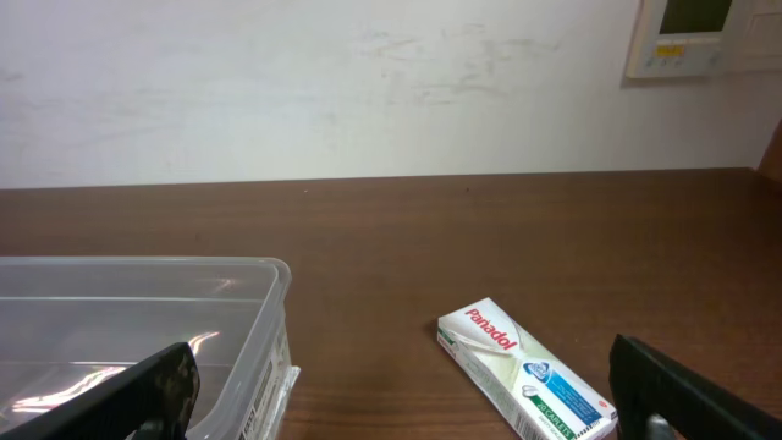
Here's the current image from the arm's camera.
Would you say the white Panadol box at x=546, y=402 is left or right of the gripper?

Right

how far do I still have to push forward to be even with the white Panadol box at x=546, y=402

Roughly 10.0cm

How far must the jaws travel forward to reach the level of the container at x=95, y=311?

Roughly 16.4cm

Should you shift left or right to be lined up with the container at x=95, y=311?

Left

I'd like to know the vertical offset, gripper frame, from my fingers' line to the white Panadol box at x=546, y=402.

Down: 13.0cm

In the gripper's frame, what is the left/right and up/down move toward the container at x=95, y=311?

Left: 21.9cm, down: 11.3cm

